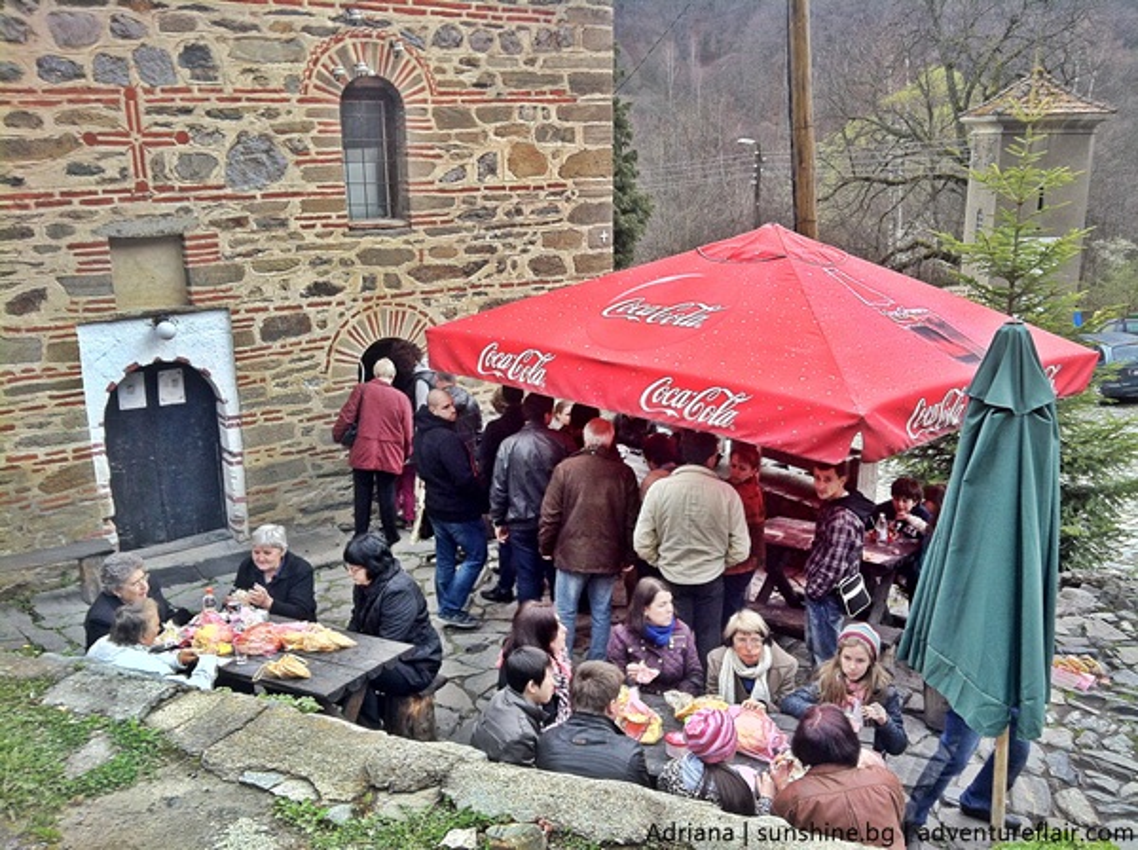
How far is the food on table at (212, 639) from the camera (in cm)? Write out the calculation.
Edge pixels: (192, 639), (233, 639)
True size ≈ 21.6 cm
Size in pixels = 233 - 192 = 41 px
Focal length ≈ 1020 px
Depth = focal length * true size / size in pixels = 1020 * 21.6 / 41 = 537.4 cm
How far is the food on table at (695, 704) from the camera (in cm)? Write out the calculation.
Edge pixels: (663, 698), (729, 706)
True size ≈ 32.6 cm
Size in pixels = sqrt((729 - 663)^2 + (706 - 698)^2) = 66 px
Depth = focal length * true size / size in pixels = 1020 * 32.6 / 66 = 503.8 cm
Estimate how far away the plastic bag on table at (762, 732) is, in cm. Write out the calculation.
Edge pixels: (758, 707), (758, 760)
True size ≈ 24.2 cm
Size in pixels = 760 - 707 = 53 px
Depth = focal length * true size / size in pixels = 1020 * 24.2 / 53 = 465.7 cm
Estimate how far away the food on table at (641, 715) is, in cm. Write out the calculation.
Edge pixels: (619, 691), (661, 738)
True size ≈ 29.6 cm
Size in pixels = sqrt((661 - 619)^2 + (738 - 691)^2) = 63 px
Depth = focal length * true size / size in pixels = 1020 * 29.6 / 63 = 479.2 cm
